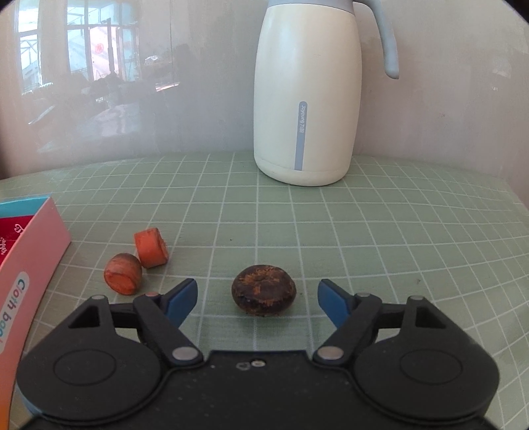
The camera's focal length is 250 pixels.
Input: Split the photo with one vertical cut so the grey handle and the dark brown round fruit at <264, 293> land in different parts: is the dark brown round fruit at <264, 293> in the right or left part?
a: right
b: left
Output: b
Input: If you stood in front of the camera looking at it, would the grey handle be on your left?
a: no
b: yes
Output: b
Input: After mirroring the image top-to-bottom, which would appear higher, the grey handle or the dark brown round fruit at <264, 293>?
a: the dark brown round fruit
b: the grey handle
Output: a
